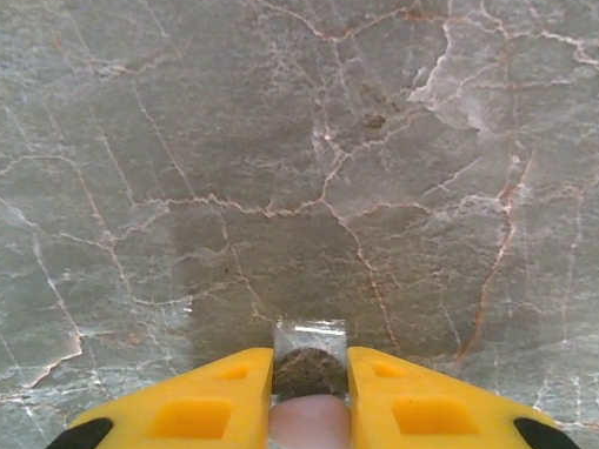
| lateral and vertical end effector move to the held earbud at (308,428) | left 1mm; down 4mm |
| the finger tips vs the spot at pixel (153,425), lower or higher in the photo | higher |
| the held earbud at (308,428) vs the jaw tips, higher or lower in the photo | lower |
